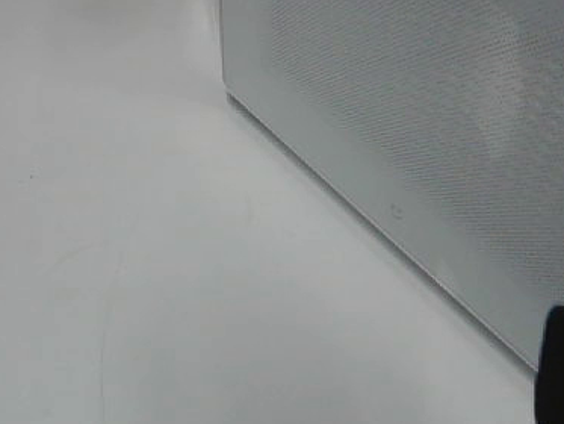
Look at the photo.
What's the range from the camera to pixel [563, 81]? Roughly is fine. That's 30 cm.
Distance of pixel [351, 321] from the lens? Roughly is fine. It's about 43 cm away.
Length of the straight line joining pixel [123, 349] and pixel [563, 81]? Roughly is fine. Somewhere around 26 cm.
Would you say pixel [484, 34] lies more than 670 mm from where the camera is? no
